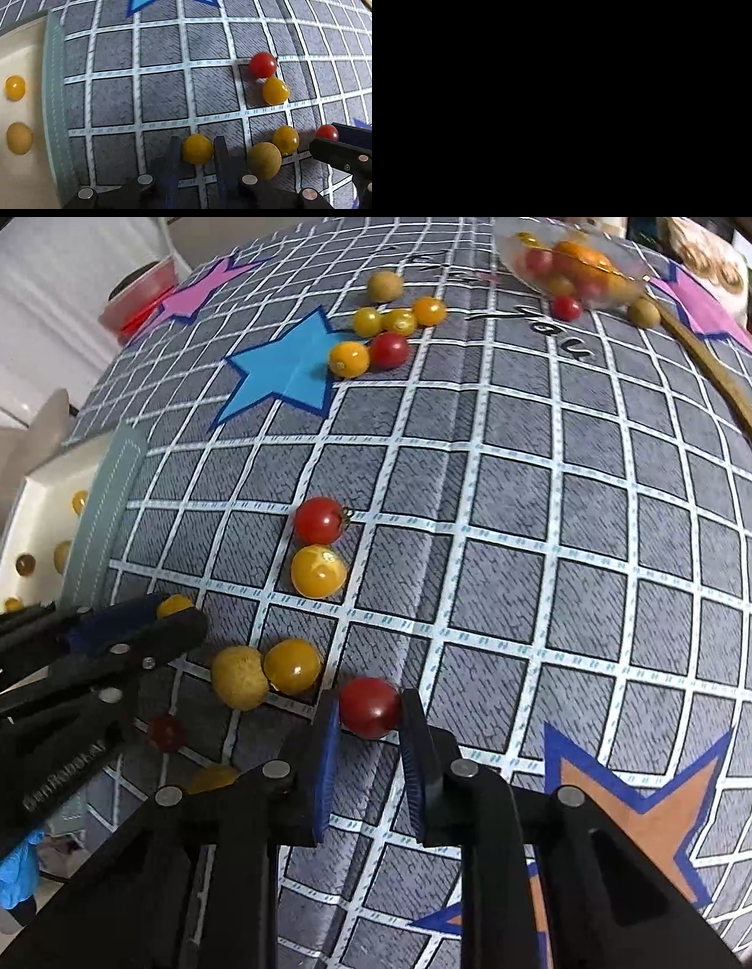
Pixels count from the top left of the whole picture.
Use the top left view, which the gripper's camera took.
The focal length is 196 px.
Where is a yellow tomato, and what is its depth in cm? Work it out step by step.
Location: (197, 149)
Endpoints: (197, 133), (197, 165)
Size in pixels = 165 - 133 = 32 px
Real size: about 2.0 cm
Distance from the camera = focal length * real size / size in pixels = 196 * 2.0 / 32 = 12.2 cm
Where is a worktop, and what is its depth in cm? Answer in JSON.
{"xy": [259, 27], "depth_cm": 17.3}
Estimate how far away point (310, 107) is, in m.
0.15
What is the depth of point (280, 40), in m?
0.17
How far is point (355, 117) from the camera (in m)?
0.16
